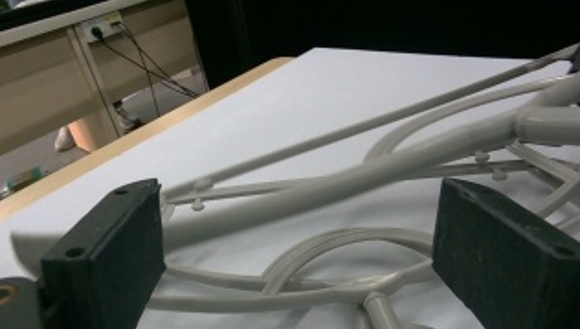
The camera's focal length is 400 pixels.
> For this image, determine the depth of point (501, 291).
about 0.08 metres
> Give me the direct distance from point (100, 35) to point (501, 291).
about 1.75 metres
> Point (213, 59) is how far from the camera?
about 1.53 metres
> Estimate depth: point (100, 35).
about 1.54 metres
